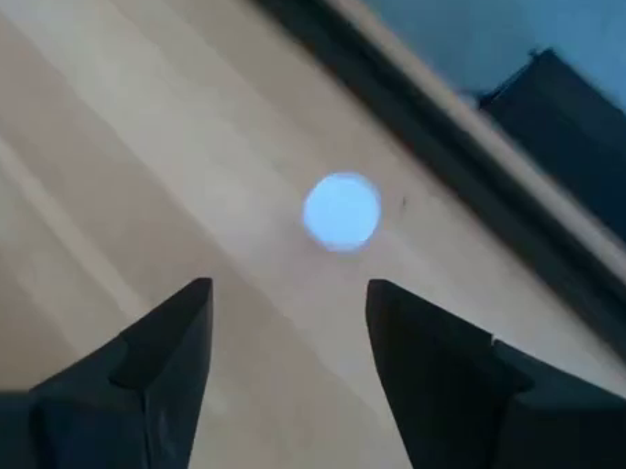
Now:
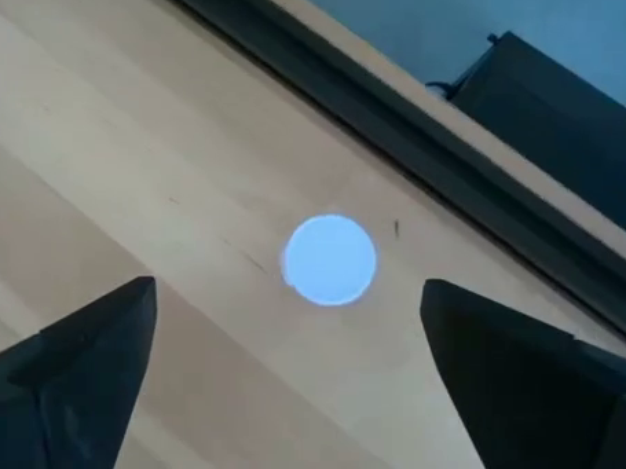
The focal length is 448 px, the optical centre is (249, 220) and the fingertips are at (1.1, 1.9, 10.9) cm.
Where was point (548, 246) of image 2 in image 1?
[529, 235]
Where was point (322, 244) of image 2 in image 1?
[337, 197]
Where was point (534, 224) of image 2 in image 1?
[520, 215]
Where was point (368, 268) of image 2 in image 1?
[371, 221]
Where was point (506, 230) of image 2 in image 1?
[496, 216]
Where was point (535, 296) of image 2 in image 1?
[512, 276]
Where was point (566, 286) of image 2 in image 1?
[539, 271]
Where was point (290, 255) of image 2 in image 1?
[308, 204]
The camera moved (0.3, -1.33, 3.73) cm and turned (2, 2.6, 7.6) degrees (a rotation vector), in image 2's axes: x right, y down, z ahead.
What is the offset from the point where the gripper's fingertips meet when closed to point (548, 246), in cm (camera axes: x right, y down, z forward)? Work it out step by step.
In image 1: (529, 235)
Lens distortion: small
With the camera's turn undone = (529, 235) rotated by (-2, -2.6, -7.6) degrees = (502, 215)
Parallax in x = 502 - 548 = -46 px
Pixels from centre = 502 - 249 = 253 px
Depth = (focal length · move right - pixels from centre · move ahead) / parallax = (448 · 0.3 - 253 · 3.73) / (-46) = (134.4 - 943.69) / (-46) = -809.29 / (-46) = 17.6 cm
Right of the camera ≈ 11.9 cm
Down from the camera ≈ 1.1 cm
Offset = (right, down, depth) - fingertips = (11.9, 1.1, 17.6) - (1.1, 1.9, 10.9) = (10.8, -0.8, 6.7) cm
If I closed now, would that point be between the fingertips? no
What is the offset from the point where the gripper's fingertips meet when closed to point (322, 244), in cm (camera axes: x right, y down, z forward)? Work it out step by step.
In image 1: (337, 197)
Lens distortion: small
With the camera's turn undone = (337, 197) rotated by (-2, -2.6, -7.6) degrees = (313, 203)
Parallax in y = 203 - 244 = -41 px
Pixels from centre = 203 - 220 = -17 px
Depth = (focal length · move down - pixels from centre · move ahead) / parallax = (448 · (-1.33) - (-17) · 3.73) / (-41) = (-595.84 - (-63.41)) / (-41) = -532.43 / (-41) = 13.0 cm
Right of the camera = (x - centre x) · depth / focal length = (322 - 249) · 13.0 / 448 = 2.1 cm
Down from the camera = (y - centre y) · depth / focal length = (244 - 220) · 13.0 / 448 = 0.7 cm
Offset = (right, down, depth) - fingertips = (2.1, 0.7, 13.0) - (1.1, 1.9, 10.9) = (1.0, -1.2, 2.1) cm
If I closed now, would that point be between the fingertips? no
